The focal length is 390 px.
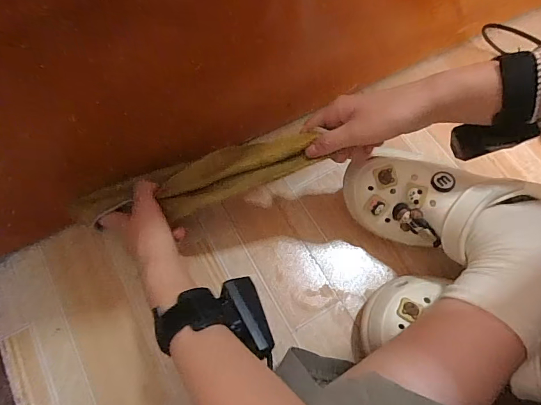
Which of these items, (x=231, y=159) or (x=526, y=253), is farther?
(x=231, y=159)

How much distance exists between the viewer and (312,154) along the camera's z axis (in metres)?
0.372

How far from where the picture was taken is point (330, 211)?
0.478 metres

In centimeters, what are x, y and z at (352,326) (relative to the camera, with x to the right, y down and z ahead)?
(8.8, 13.4, 41.8)

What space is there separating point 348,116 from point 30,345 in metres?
0.392

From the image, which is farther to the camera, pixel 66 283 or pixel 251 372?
pixel 66 283

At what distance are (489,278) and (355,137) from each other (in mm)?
163

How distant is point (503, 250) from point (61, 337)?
1.429 ft

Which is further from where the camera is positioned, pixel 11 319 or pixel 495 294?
pixel 11 319

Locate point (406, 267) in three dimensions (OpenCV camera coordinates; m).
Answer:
(0.154, 0.074, 0.441)

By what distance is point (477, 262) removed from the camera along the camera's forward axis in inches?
13.53

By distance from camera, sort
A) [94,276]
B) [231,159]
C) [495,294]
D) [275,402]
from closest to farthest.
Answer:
[275,402]
[495,294]
[231,159]
[94,276]

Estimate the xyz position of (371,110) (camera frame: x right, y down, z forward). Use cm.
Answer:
(8.7, -7.9, 33.5)

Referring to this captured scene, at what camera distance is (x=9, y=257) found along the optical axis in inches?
17.12

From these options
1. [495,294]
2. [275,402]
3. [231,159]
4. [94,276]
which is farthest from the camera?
[94,276]

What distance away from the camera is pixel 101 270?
0.435 m

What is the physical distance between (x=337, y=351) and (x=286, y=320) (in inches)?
2.39

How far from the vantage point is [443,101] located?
0.318m

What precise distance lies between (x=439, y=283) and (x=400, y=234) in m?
0.063

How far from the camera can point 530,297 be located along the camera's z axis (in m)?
0.309

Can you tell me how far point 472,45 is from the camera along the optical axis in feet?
1.931

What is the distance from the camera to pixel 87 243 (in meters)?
0.445
